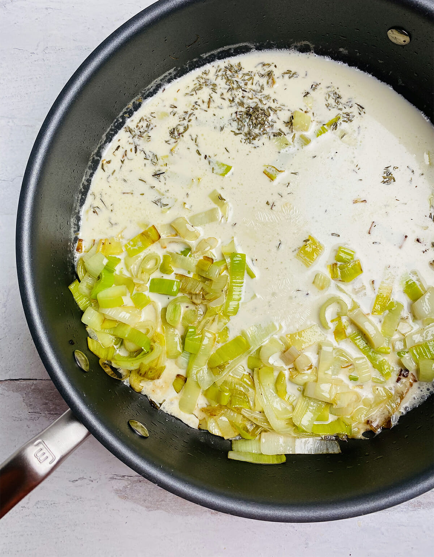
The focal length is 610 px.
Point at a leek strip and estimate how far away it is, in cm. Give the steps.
Pixel: (296, 445)
Edges: (260, 442), (340, 448)
Span in the image = sqrt((340 - 260)^2 + (448 - 442)^2) = 80 px
Physical span ≈ 4.2 cm
Depth = focal length * physical span / span in the image = 610 * 4.2 / 80 = 32.0 cm
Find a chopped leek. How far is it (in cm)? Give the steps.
Pixel: (235, 283)
Edges: (230, 315), (239, 253)
Span in the image = sqrt((239 - 230)^2 + (315 - 253)^2) = 63 px
Physical span ≈ 3.3 cm
Depth = focal length * physical span / span in the image = 610 * 3.3 / 63 = 32.0 cm
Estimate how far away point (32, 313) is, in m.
0.28
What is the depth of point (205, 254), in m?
0.32
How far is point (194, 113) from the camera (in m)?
0.33
